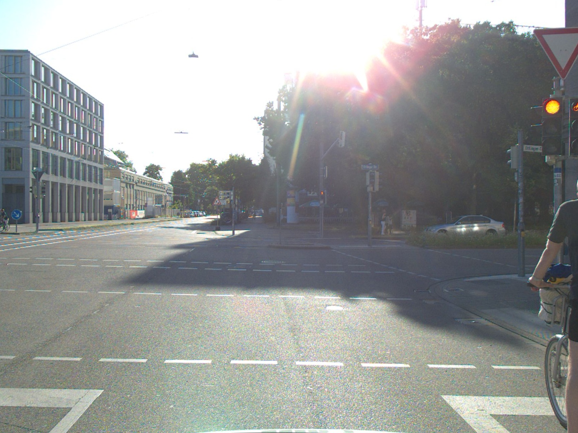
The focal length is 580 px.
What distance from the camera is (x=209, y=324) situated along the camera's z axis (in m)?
8.25

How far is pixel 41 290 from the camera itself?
37.0 feet

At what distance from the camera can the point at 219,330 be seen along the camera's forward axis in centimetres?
786

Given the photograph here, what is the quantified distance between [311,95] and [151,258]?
3580cm

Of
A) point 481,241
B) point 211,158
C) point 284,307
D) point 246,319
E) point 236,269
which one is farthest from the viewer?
point 211,158

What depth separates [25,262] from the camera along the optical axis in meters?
16.8

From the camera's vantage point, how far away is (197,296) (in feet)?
36.1

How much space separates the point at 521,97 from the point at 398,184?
13.7m

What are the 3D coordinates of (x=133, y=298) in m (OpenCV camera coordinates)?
(-2.82, 1.42, 10.52)

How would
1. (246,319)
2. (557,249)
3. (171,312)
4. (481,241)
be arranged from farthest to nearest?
(481,241) → (171,312) → (246,319) → (557,249)

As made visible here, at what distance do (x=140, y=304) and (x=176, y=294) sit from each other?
1.26 m

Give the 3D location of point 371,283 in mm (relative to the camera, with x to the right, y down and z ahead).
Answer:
(1957, 1502, 13866)

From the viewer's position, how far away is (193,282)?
13135mm

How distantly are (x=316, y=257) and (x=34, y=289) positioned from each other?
35.2ft

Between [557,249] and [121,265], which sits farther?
[121,265]

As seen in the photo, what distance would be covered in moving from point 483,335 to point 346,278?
22.1 ft

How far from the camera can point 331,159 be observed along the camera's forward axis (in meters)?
46.3

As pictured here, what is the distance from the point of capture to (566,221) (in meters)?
3.89

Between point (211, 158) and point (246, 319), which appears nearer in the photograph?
point (246, 319)

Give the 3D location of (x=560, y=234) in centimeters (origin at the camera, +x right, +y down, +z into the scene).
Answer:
(181, 11, 393)

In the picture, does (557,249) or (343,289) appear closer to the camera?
(557,249)

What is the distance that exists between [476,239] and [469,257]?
458 cm

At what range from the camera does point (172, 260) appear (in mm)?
18320
